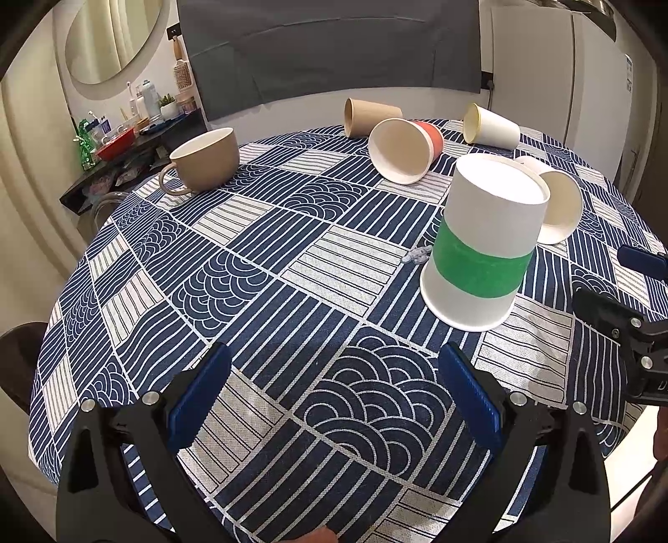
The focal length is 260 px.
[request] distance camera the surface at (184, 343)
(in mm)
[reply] Looks like 163 mm.
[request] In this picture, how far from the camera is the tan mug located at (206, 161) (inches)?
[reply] I'd estimate 11.2 in.
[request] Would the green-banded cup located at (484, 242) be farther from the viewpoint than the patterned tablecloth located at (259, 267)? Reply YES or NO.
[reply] NO.
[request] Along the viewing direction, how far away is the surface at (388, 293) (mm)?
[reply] Estimated at 176 mm.
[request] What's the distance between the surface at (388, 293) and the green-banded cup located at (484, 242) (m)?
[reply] Just about 0.082 m.
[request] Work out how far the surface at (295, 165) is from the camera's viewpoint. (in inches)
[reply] Somewhere near 13.3 in.
